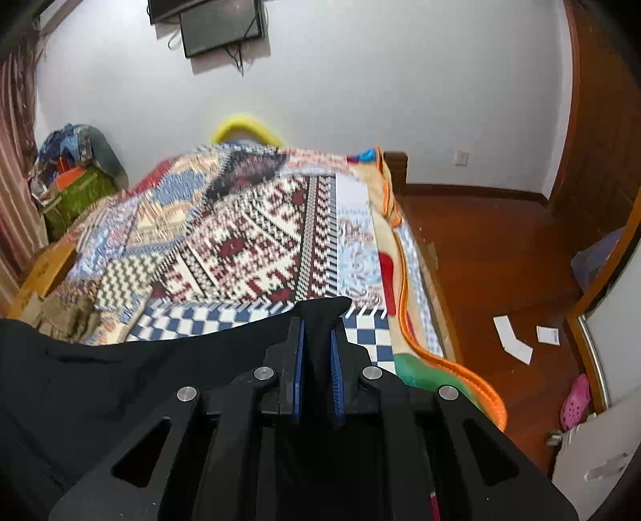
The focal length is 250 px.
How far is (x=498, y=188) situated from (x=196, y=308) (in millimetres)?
1895

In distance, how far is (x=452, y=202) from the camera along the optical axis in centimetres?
130.3

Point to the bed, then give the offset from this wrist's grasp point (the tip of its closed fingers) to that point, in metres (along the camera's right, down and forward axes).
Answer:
(257, 249), offset (-0.071, -0.059, 0.188)

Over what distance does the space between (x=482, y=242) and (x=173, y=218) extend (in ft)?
4.26

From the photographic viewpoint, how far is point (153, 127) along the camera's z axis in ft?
3.70

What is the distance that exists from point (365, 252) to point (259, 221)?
0.16 meters

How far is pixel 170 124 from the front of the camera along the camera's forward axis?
1.14m

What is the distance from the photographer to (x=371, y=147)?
126.0 centimetres

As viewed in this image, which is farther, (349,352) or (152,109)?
(152,109)

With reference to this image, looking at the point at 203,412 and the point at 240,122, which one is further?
the point at 240,122

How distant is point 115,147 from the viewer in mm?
1174

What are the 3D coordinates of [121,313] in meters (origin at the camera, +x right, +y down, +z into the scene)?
(-0.252, 0.063, 0.256)

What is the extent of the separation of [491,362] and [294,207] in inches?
32.58

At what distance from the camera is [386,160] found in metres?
0.69

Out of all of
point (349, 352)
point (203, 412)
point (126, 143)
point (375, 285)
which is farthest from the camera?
point (126, 143)

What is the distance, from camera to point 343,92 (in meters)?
1.04

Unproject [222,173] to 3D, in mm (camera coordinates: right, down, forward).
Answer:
(-202, -211, 513)

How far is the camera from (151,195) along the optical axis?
0.50 m
